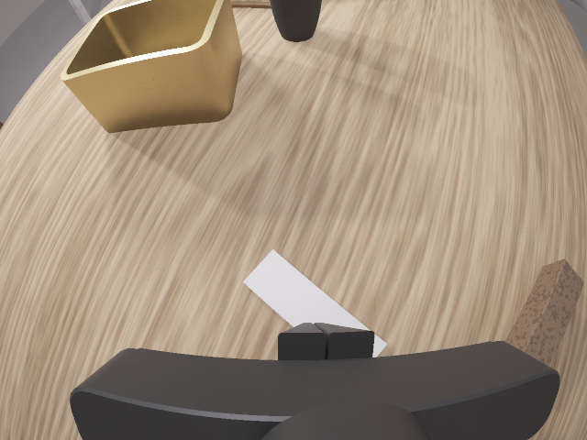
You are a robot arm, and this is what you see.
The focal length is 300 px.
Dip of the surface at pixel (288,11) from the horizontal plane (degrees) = 86 degrees
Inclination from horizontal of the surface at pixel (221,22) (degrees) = 90 degrees
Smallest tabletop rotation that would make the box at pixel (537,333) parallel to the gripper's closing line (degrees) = 47 degrees
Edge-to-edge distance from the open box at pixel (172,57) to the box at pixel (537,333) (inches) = 10 inches
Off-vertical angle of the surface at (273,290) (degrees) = 90 degrees
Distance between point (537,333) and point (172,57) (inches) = 11 inches
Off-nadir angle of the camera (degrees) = 19 degrees
